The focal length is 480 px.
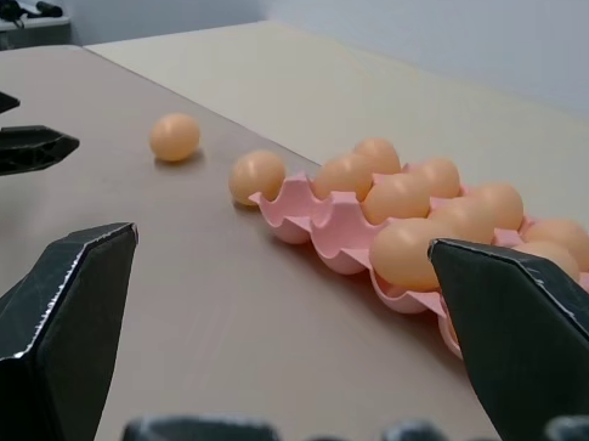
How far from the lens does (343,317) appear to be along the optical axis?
27.3 centimetres

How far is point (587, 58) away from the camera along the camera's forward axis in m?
0.592

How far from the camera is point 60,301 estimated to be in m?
0.062

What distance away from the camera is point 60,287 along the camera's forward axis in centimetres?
6.4

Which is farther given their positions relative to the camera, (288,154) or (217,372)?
(288,154)

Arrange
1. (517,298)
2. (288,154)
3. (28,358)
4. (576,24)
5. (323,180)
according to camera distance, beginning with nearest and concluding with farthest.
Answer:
(28,358) < (517,298) < (323,180) < (288,154) < (576,24)

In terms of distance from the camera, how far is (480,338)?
0.289 ft

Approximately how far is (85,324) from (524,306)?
0.066 meters

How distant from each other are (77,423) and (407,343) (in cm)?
22.0

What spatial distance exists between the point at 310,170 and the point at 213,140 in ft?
0.341

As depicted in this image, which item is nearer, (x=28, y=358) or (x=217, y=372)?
(x=28, y=358)

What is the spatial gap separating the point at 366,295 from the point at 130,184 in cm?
20.6

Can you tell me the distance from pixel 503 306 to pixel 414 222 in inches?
7.57

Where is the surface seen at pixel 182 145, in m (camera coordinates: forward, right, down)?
(0.399, -0.095, -0.064)

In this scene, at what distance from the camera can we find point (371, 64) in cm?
71.5

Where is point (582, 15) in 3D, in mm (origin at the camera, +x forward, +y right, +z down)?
(581, 333, -239)

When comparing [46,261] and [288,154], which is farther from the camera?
[288,154]

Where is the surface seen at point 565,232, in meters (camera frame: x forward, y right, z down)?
(0.299, 0.160, 0.007)

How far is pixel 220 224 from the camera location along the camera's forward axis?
340 mm

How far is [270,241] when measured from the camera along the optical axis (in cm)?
33.1

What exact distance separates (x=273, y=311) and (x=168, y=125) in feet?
0.675

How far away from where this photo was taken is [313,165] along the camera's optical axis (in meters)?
0.430

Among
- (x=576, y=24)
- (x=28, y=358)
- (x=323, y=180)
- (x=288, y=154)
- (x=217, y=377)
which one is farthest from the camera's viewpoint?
(x=576, y=24)
